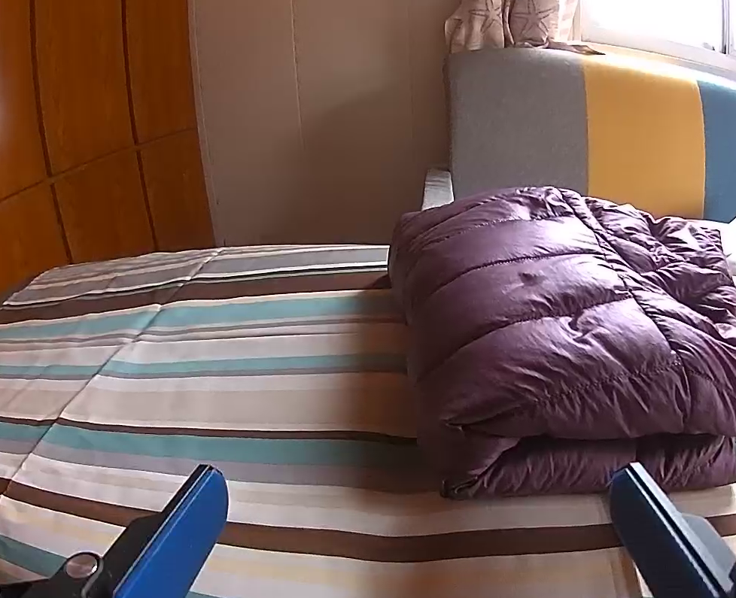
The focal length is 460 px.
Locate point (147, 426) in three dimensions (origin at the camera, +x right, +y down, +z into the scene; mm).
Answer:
(-174, 94, 320)

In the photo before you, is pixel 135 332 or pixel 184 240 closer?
pixel 135 332

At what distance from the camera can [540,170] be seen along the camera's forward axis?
112.4 cm

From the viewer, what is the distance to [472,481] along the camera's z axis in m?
0.216

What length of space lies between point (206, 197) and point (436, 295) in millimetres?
1623

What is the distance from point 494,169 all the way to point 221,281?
2.767ft

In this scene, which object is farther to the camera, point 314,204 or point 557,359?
point 314,204

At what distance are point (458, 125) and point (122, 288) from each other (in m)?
0.915

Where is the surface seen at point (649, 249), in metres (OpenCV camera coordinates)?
(0.218, -0.044, 0.313)

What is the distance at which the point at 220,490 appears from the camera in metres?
0.104

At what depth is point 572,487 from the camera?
218 millimetres

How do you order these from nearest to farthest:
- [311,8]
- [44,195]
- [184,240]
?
1. [44,195]
2. [311,8]
3. [184,240]

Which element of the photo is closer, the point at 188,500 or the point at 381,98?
the point at 188,500

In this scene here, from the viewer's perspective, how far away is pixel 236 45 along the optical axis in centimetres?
143.7

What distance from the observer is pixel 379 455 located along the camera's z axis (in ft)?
0.898

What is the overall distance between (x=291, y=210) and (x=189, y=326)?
1.268m

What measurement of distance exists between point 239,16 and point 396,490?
1.670 m

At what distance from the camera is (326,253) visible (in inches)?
23.12

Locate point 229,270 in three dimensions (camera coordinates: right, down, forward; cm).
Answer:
(-18.1, -3.9, 58.3)

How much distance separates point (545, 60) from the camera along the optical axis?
1072 millimetres

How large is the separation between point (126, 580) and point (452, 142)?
1218 millimetres

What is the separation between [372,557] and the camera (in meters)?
0.207

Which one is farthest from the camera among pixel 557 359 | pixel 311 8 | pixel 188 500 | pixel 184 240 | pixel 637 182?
pixel 184 240
